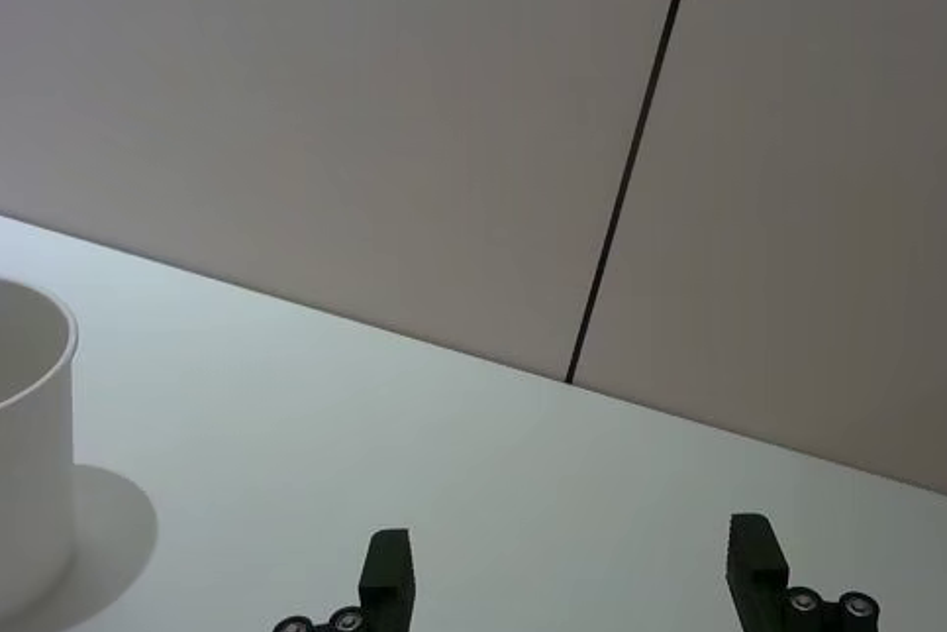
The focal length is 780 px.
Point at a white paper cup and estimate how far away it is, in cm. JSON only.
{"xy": [0, 460], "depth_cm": 24.7}
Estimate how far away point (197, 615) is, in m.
0.317
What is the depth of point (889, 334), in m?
0.429
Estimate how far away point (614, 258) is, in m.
0.440
